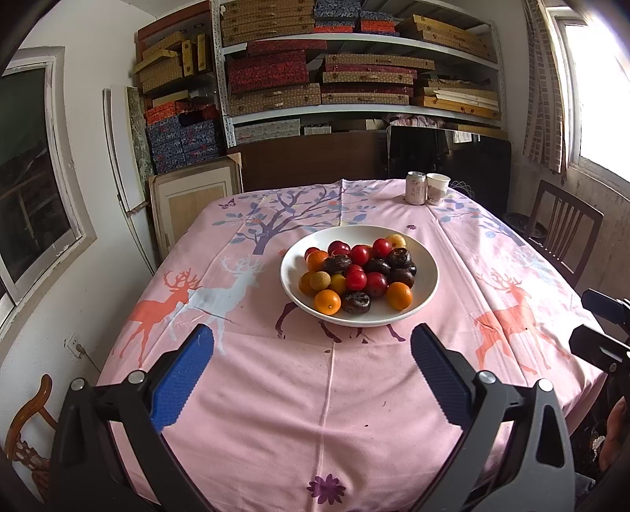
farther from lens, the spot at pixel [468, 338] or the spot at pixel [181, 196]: the spot at pixel [181, 196]
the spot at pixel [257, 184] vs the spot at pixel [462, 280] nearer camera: the spot at pixel [462, 280]
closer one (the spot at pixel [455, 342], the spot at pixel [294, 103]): the spot at pixel [455, 342]
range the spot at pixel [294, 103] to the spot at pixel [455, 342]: 1.368 m
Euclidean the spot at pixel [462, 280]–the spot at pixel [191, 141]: 1.623 m
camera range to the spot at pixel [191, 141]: 1.309 m
